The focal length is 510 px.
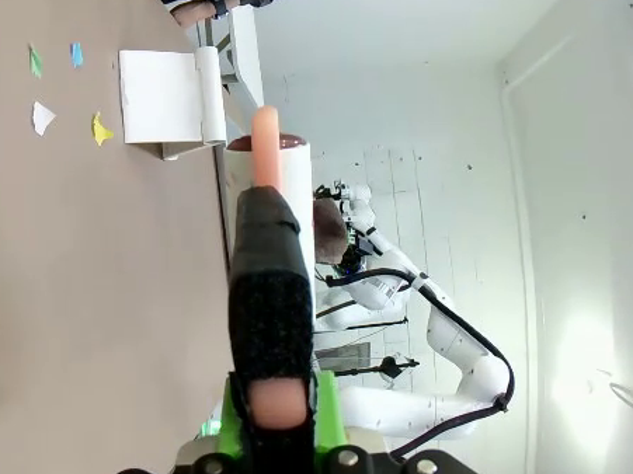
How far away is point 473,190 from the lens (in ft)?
14.72

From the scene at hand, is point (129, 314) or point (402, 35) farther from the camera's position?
point (402, 35)

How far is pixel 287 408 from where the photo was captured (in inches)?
4.16

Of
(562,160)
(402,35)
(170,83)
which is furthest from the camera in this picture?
(402,35)

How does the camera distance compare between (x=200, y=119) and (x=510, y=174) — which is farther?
(x=510, y=174)

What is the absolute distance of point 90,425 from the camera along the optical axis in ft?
1.13

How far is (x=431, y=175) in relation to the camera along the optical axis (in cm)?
453.1

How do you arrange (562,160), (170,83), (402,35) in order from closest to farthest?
(170,83) → (562,160) → (402,35)

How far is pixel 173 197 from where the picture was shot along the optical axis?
25.48 inches

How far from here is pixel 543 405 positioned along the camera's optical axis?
13.021ft

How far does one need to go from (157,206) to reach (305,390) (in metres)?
0.51

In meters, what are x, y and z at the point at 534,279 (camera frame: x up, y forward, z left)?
(-0.349, 4.194, -1.923)

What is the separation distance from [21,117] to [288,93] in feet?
14.97

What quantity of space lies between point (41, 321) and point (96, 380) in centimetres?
9.1

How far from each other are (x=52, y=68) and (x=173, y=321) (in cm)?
34.0

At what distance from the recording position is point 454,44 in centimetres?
410.4

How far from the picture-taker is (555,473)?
3.64 metres

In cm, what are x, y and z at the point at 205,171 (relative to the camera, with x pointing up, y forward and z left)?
(11.3, 84.6, 18.8)

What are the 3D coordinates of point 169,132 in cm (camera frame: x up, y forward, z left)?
(11.3, 51.5, 15.4)

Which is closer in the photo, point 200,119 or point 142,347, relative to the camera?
point 142,347

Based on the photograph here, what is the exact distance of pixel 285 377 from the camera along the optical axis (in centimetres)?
10.4

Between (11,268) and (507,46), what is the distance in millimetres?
4549

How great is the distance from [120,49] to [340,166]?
4.17 m
